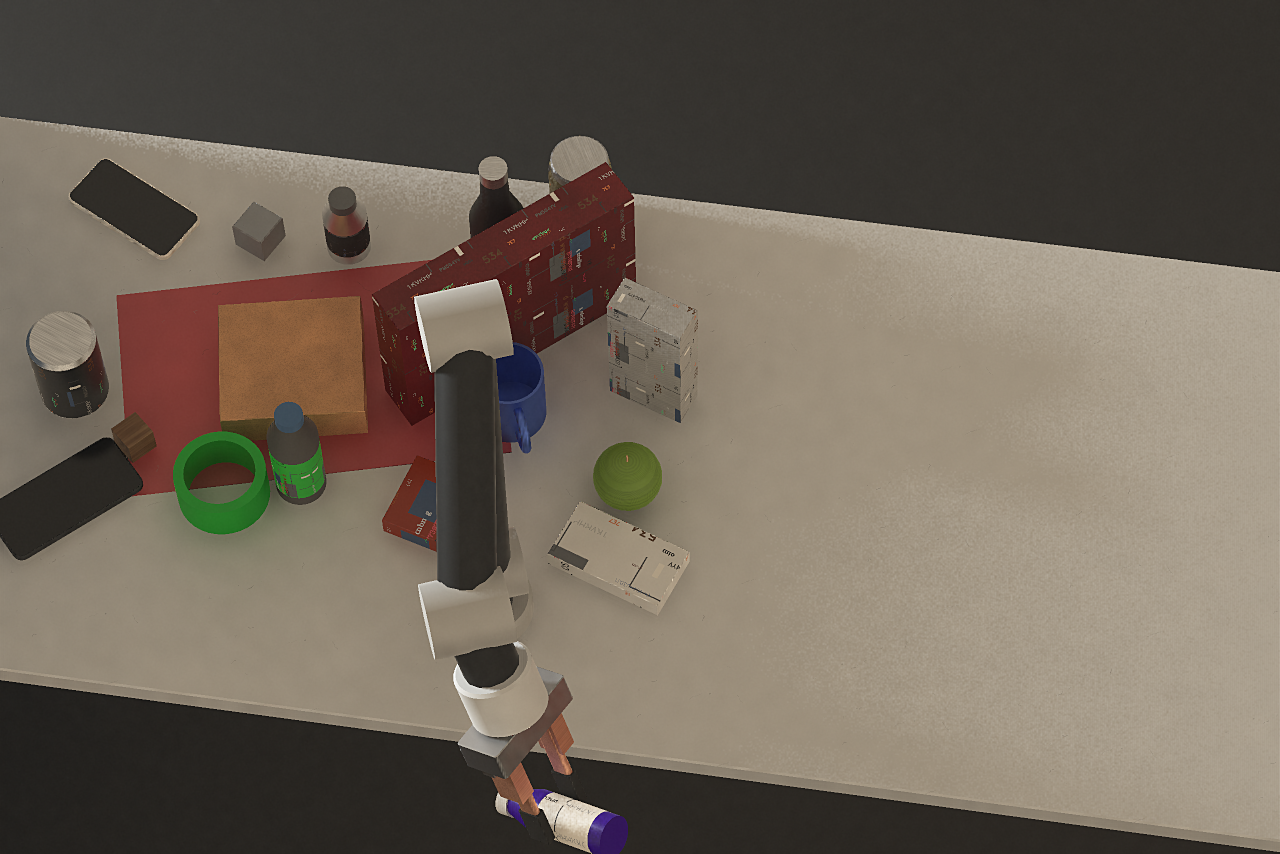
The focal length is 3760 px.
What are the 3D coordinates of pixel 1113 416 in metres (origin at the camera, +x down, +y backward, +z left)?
(-0.011, -4.035, -0.508)

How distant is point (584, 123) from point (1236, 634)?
1664 millimetres

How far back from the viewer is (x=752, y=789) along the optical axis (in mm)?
4775

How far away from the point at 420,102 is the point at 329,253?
1.183 metres

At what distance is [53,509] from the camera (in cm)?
398.4

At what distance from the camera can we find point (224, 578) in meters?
3.953

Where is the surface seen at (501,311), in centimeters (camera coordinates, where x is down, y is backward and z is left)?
(-10.3, -334.6, 12.3)

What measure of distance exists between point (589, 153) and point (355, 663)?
2.006ft

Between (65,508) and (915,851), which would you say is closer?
(65,508)

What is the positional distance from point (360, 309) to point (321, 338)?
0.054 m

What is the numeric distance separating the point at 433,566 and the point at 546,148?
140.7 centimetres

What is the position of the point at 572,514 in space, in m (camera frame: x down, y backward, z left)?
(0.092, -3.958, 0.071)

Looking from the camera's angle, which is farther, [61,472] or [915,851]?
[915,851]

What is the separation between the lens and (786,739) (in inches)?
151.74

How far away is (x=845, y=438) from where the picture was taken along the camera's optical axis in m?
4.026

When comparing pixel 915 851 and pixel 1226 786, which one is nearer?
pixel 1226 786

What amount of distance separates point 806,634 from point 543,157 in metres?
1.492

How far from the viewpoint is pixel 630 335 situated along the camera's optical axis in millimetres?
3930

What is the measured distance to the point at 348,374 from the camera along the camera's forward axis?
4015 mm

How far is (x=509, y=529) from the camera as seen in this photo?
151.21 inches

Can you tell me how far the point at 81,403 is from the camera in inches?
158.31
